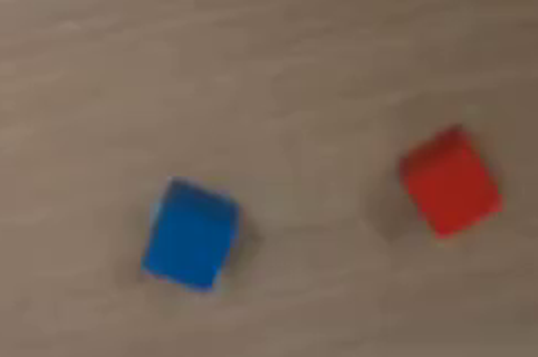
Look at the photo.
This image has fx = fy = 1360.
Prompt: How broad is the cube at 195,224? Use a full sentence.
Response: To fit around the cube at 195,224, the fingers should spread 2.6 centimeters.

